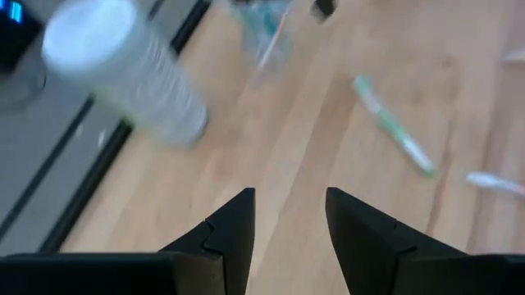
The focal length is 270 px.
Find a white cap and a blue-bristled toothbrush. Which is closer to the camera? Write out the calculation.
White cap: pixel (90, 25), depth ≈ 27.0 cm
Blue-bristled toothbrush: pixel (387, 121), depth ≈ 40.9 cm
Depths: 27.0 < 40.9
Closer to the camera: white cap
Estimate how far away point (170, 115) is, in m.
0.365
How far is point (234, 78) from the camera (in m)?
0.482
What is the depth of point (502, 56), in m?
0.421
